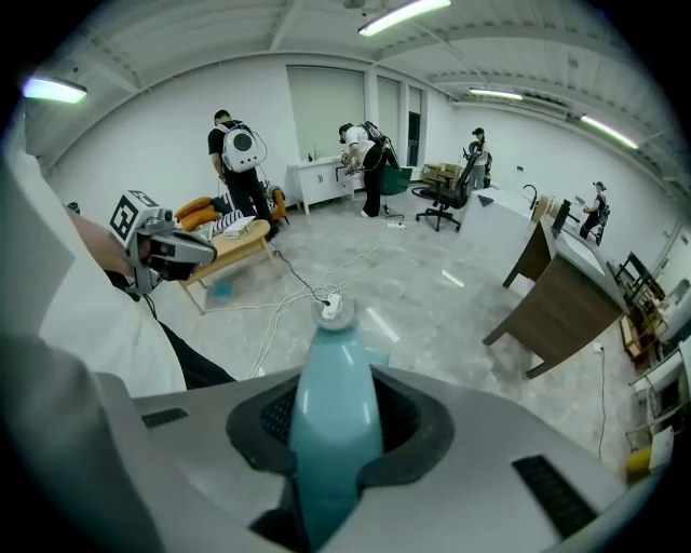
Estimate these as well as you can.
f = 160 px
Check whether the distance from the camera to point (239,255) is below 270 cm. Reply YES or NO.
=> YES
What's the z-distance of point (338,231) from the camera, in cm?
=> The camera is 201.5 cm from point (338,231).
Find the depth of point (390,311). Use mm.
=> Its depth is about 1121 mm.
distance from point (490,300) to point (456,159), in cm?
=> 480.0 cm or so.
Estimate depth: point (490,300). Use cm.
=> Its depth is about 108.0 cm.
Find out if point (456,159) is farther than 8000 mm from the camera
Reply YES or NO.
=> NO
